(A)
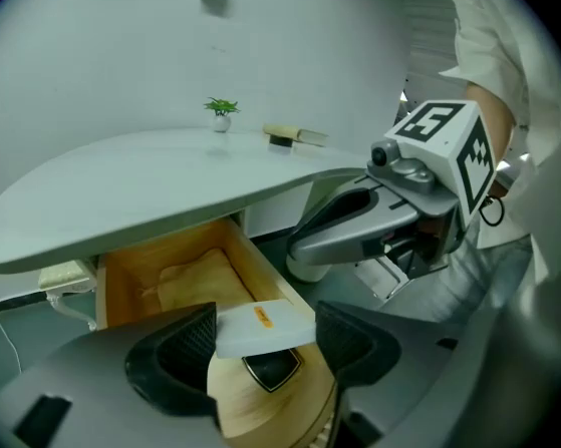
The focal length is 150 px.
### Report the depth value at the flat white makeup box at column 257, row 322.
8.7 cm.

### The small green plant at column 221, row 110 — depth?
33.6 cm.

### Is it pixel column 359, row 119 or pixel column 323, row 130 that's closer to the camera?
Pixel column 323, row 130.

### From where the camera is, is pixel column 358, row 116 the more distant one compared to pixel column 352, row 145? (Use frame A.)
No.

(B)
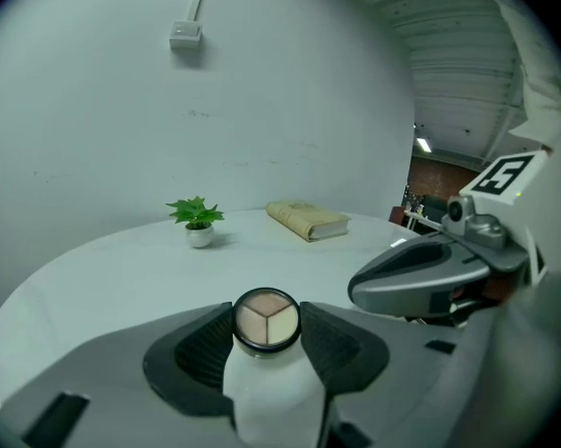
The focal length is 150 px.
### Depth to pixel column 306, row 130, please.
58.0 cm.

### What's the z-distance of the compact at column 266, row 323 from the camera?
10.7 cm.

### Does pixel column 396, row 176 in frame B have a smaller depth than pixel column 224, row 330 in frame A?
No.

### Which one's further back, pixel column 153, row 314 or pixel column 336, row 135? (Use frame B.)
Pixel column 336, row 135.

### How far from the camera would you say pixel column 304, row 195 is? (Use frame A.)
119.7 cm.

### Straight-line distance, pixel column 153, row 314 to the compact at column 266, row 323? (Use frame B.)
15.9 cm.

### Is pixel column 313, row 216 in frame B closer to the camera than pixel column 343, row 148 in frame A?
Yes.

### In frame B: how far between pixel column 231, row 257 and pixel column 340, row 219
30.4 cm.

